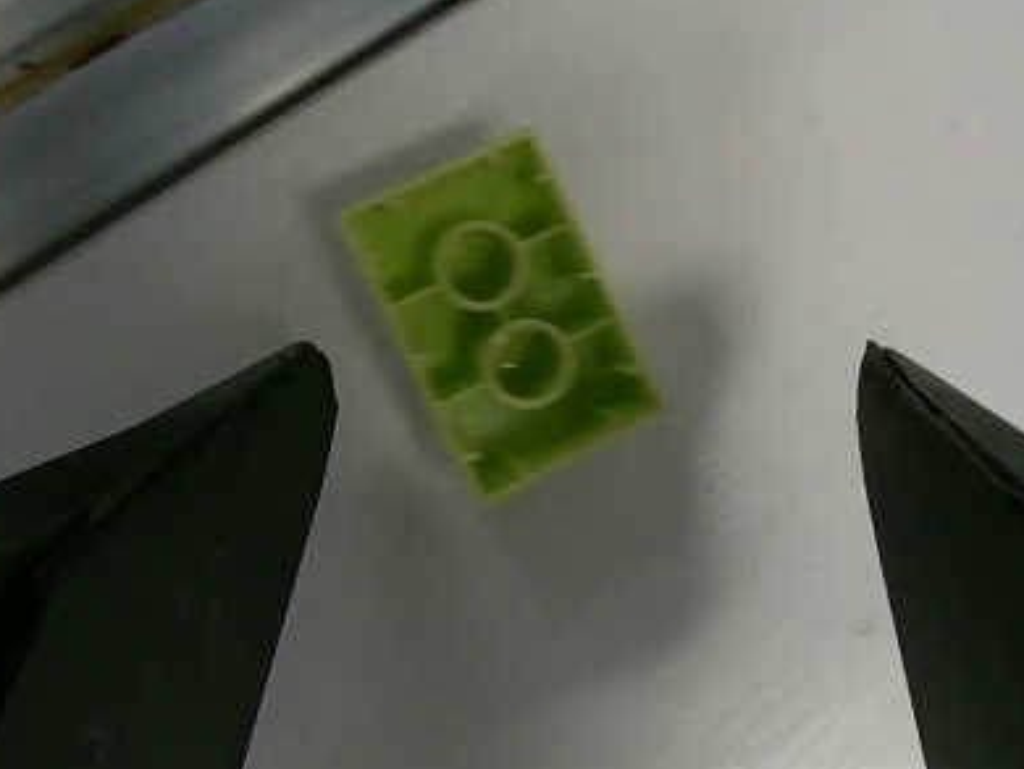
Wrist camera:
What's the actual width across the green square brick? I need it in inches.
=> 1.2 in.
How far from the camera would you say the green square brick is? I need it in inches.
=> 6.0 in.
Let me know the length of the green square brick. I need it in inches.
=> 1.8 in.
